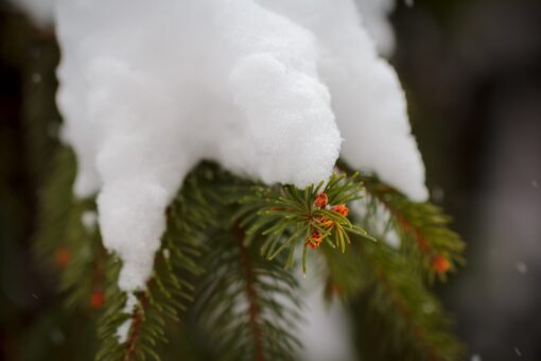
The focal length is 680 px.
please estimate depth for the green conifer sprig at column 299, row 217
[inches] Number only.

9.3

